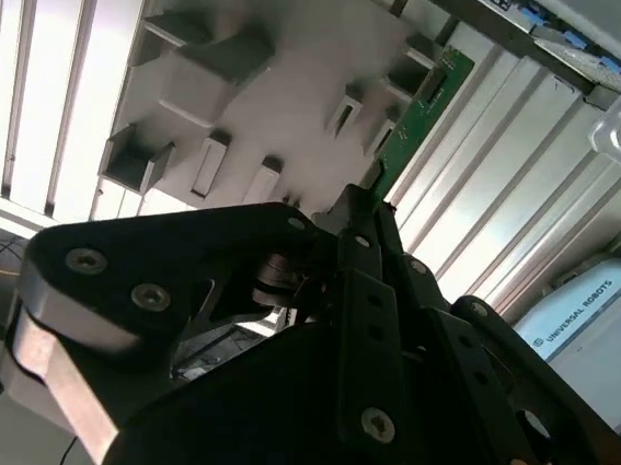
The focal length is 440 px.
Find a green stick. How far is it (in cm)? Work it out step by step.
Location: (414, 115)
Edges: (371, 190), (462, 54)
Apparent size = sqrt((462 - 371)**2 + (190 - 54)**2) = 164 px
True size ~ 5.6 cm
Distance from the camera = focal length * true size / apparent size = 440 * 5.6 / 164 = 15.0 cm
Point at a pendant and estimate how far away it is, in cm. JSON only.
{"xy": [611, 329], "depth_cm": 41.6}
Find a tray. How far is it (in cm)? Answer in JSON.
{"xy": [284, 89], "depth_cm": 33.2}
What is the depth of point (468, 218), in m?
0.391
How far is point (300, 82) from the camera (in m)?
0.329
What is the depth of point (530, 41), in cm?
30.0
